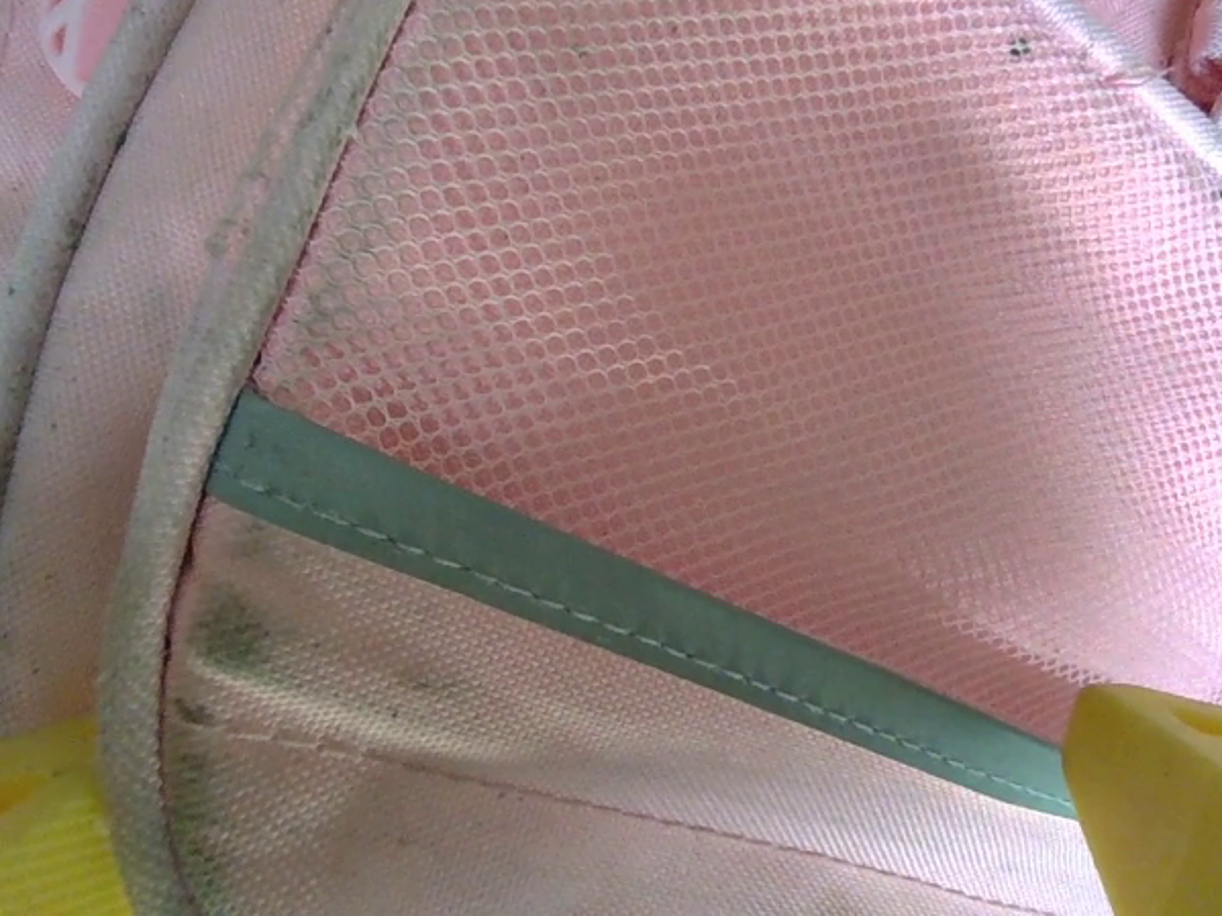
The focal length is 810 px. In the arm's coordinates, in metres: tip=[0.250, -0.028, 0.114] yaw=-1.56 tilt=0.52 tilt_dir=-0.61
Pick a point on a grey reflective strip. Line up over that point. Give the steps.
Grey reflective strip: at (282, 468)
Spot straight below the gripper: (657, 720)
Gap right in the picture ~ -0.041 m
Gap up in the picture ~ 0.031 m
Picture right, in the arm's axes = (cos(yaw), sin(yaw)) = (cos(-1.56), sin(-1.56)) = (0.011, -1.000)
Picture up, in the arm's axes = (-sin(yaw), cos(yaw)) = (1.000, 0.011)
Move = gap right * picture right + gap up * picture up = -0.041 * (0.011, -1.000) + 0.031 * (1.000, 0.011) = (0.031, 0.041) m
Target = tip + move = (0.250, -0.028) + (0.031, 0.041) = (0.281, 0.013) m
Distance to move = sqrt(0.031**2 + 0.041**2) = 0.051 m
Lined up before the move (within 0.02 m)? 0.051 >= 0.02, so no
